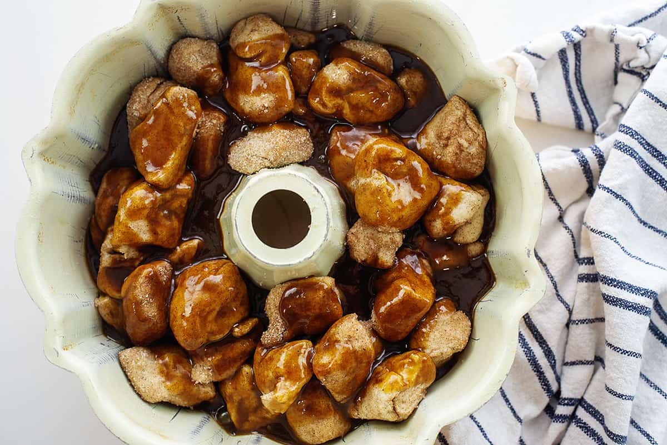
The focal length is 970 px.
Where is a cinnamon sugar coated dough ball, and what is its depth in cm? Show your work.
Pixel: (167, 137)
Opposite edges: (150, 183), (184, 88)
Apparent size = sqrt((184 - 150)^2 + (183 - 88)^2) = 101 px
Actual size: about 4.6 cm
Distance = focal length * actual size / apparent size = 970 * 4.6 / 101 = 44.2 cm
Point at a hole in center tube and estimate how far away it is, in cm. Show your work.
Pixel: (280, 219)
Opposite edges: (260, 240), (301, 198)
Apparent size = sqrt((301 - 260)^2 + (240 - 198)^2) = 59 px
Actual size: about 3.0 cm
Distance = focal length * actual size / apparent size = 970 * 3.0 / 59 = 49.3 cm
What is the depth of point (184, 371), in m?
0.453
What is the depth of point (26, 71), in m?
0.533
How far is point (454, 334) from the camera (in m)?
0.455
